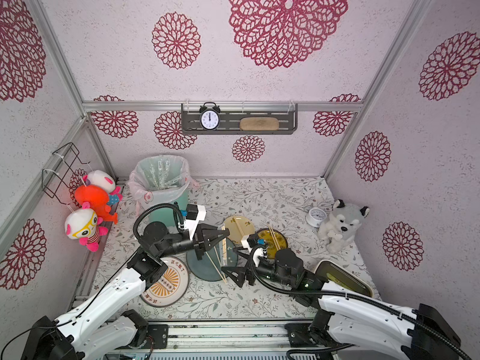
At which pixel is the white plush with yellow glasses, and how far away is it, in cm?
(82, 223), 80.7 cm
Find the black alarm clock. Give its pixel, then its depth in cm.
(209, 112), 90.7 cm
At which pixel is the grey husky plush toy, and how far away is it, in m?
(338, 231), 0.862 m
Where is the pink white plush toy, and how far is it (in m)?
(95, 177), 0.956 m
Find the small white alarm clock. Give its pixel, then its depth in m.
(315, 217), 1.029 m
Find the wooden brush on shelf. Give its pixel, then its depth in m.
(246, 124), 0.925 m
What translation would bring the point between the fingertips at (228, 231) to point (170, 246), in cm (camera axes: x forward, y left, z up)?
-3.8, 15.4, -3.3
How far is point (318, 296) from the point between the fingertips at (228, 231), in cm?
27.5
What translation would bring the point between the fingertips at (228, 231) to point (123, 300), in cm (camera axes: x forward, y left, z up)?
-11.9, 24.6, -13.9
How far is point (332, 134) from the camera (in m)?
1.083
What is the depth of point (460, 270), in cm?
60.8
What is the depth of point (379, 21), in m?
0.742
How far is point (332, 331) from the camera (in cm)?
62.5
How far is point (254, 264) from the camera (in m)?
0.650
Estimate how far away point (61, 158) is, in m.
0.791
